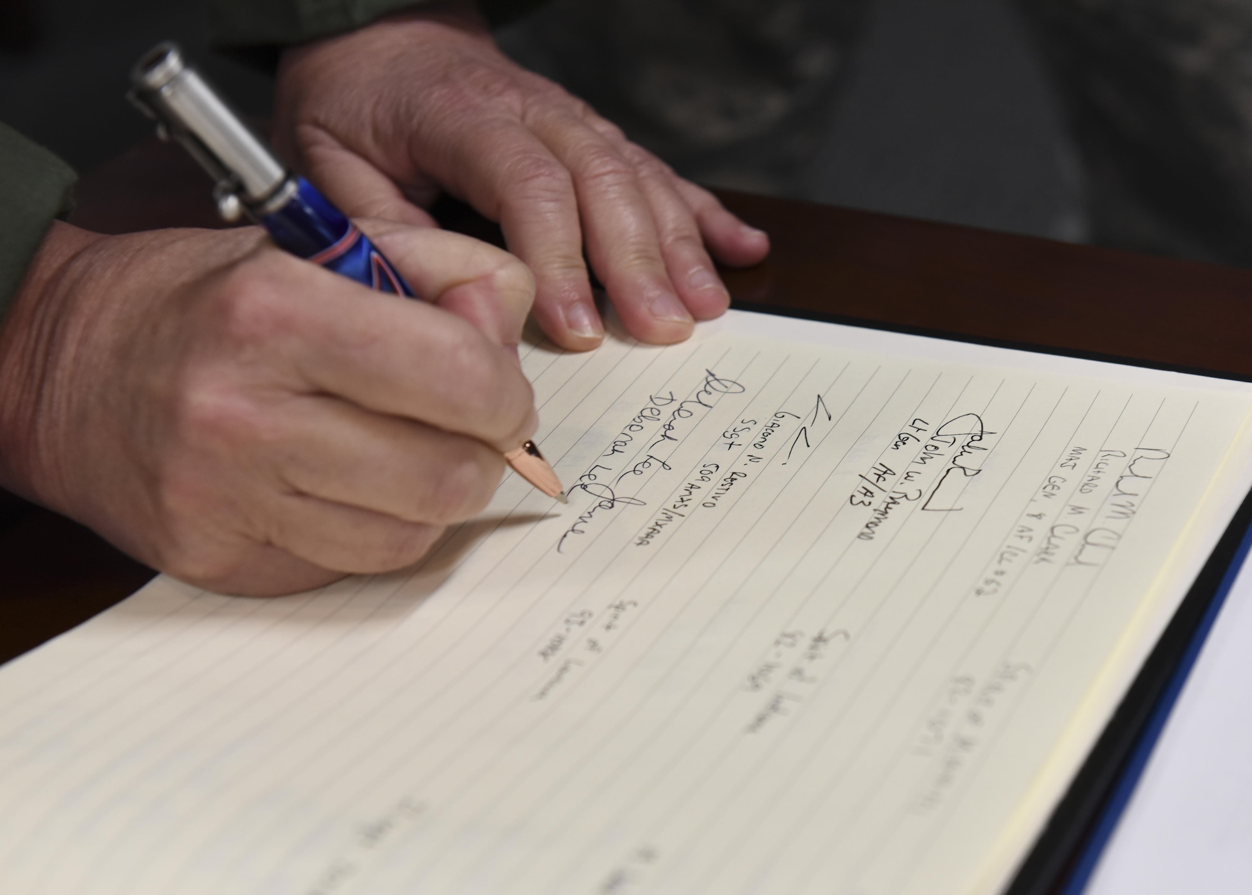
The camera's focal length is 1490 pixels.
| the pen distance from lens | 31.8 centimeters |
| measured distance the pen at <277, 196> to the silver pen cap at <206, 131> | 2.0 centimeters |
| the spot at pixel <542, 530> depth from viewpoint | 37.0 centimeters |
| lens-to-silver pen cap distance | 30.7 centimeters |
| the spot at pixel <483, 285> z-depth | 35.6 centimeters |
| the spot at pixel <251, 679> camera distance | 33.0 centimeters |
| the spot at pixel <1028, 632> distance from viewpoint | 32.0 centimeters |
